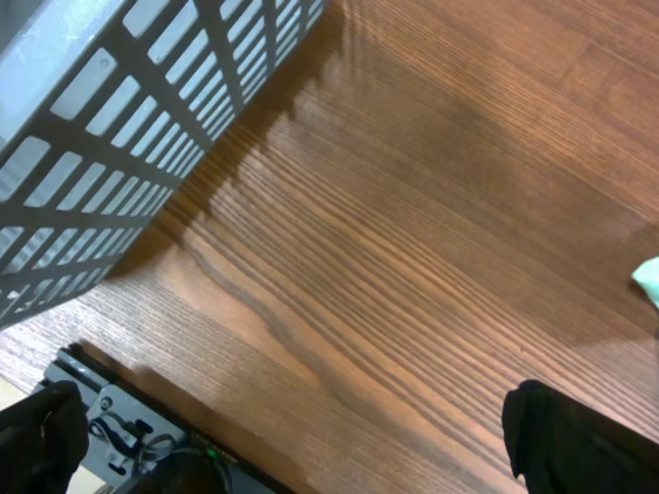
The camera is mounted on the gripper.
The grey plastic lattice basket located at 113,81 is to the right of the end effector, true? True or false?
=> false
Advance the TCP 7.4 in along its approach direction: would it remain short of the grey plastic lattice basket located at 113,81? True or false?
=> false
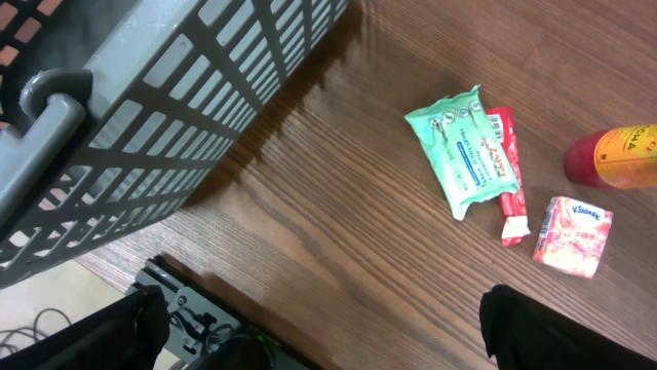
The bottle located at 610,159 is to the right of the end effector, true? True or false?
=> true
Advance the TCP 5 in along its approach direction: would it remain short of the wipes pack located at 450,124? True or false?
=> true
